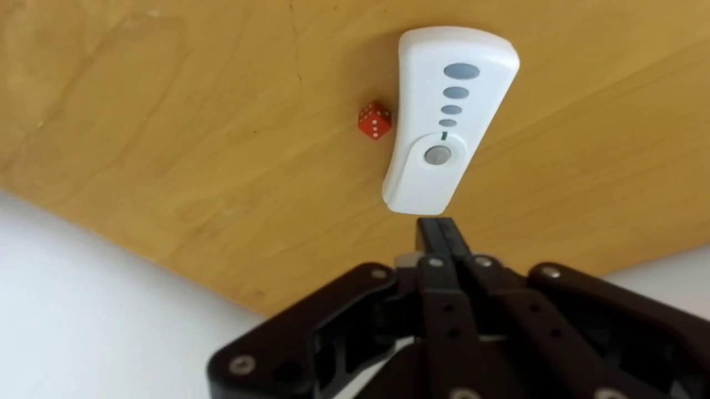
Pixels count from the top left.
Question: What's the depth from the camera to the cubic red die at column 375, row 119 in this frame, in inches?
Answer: Roughly 9.6 inches.

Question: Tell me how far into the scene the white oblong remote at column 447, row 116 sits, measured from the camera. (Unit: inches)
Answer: Its depth is about 8.6 inches.

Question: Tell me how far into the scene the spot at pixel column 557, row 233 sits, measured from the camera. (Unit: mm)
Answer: Its depth is about 349 millimeters.

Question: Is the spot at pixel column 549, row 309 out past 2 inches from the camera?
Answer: yes

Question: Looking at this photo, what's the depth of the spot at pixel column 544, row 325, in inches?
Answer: That's 3.6 inches.

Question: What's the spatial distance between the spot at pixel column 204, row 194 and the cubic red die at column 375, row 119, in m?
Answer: 0.155 meters or so.

